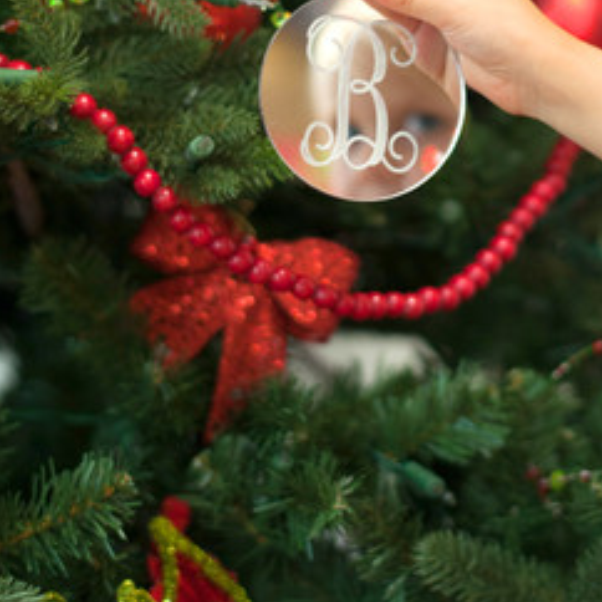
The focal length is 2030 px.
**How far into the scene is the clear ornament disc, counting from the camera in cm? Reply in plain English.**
Depth: 85.7 centimeters.

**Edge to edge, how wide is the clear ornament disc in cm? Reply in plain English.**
About 8.9 centimeters across.

